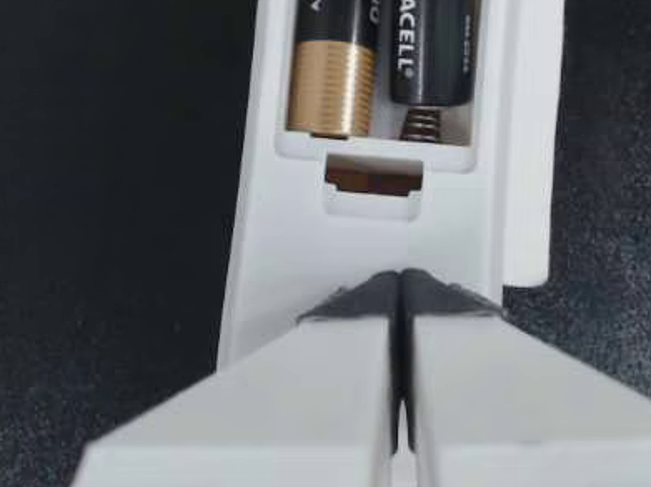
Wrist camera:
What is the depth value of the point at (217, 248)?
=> The camera is 20.2 centimetres from the point at (217, 248).
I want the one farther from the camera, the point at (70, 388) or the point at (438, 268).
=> The point at (70, 388) is more distant.
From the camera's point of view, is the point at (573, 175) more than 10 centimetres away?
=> Yep
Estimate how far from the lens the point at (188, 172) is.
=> 20.3 centimetres from the camera.
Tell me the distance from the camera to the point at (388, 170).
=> It's roughly 17.6 centimetres from the lens.
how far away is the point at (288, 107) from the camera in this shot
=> About 17.7 centimetres from the camera.
